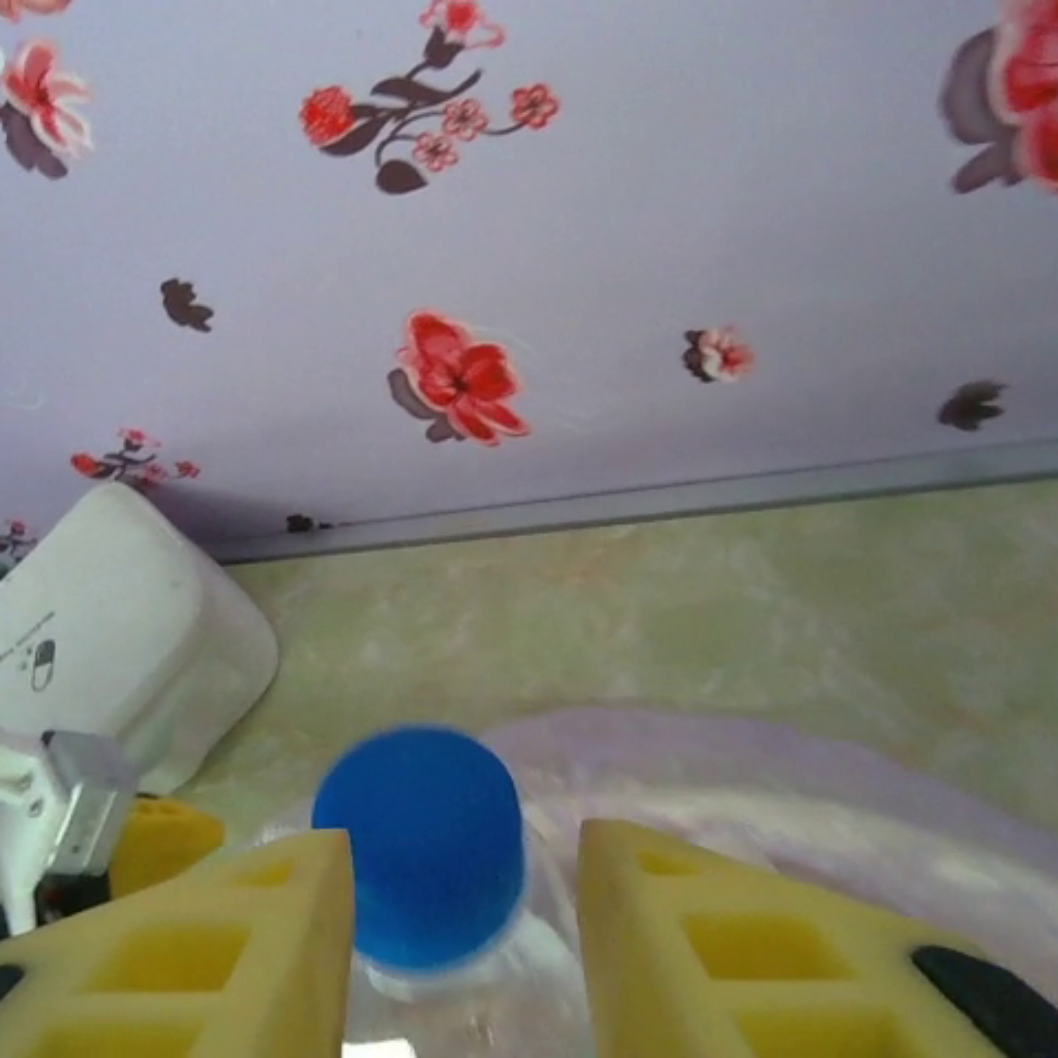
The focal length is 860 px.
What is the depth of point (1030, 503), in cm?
45.8
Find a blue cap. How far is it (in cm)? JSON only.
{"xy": [426, 803], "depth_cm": 11.8}
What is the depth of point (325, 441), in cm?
61.8
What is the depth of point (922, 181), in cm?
37.7
